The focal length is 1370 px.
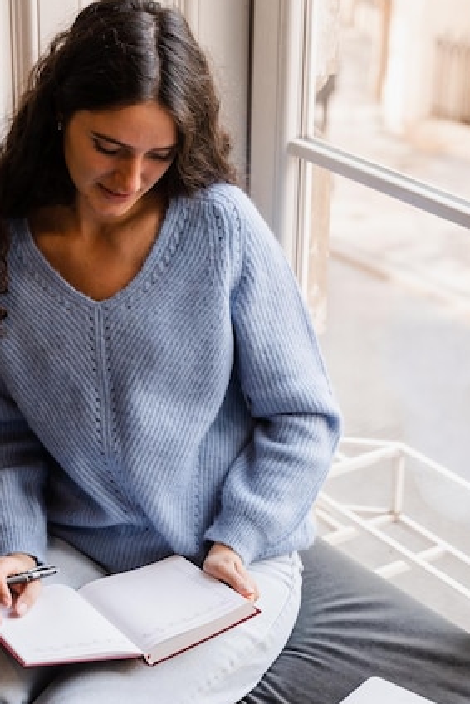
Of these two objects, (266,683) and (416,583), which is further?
(416,583)

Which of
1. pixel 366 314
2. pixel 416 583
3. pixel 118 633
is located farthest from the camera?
pixel 366 314

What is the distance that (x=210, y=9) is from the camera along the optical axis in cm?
201

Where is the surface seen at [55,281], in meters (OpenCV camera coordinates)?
(-0.23, -0.09, 1.76)

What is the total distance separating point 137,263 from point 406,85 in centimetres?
46

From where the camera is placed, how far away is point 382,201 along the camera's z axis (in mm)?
1981

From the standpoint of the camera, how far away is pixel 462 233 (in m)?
1.93

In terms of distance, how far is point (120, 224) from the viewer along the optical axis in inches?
70.0

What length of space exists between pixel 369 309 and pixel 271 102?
64 cm

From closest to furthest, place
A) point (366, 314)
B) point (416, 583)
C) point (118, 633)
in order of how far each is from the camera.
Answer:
point (118, 633)
point (416, 583)
point (366, 314)

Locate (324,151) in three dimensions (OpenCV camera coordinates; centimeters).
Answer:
(13, -29, 200)

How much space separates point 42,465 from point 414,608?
1.77 feet

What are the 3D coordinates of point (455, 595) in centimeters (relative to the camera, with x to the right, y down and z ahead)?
(33, 36, 203)

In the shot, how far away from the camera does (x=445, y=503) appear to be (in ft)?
6.75

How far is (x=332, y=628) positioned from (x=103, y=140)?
0.71 metres

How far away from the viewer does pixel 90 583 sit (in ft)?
5.65

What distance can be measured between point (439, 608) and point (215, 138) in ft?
2.62

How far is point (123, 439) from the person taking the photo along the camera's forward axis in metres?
1.76

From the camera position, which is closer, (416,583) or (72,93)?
(72,93)

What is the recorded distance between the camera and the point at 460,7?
1734 millimetres

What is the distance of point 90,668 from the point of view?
1604 millimetres

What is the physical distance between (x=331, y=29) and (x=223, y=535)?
2.51 feet
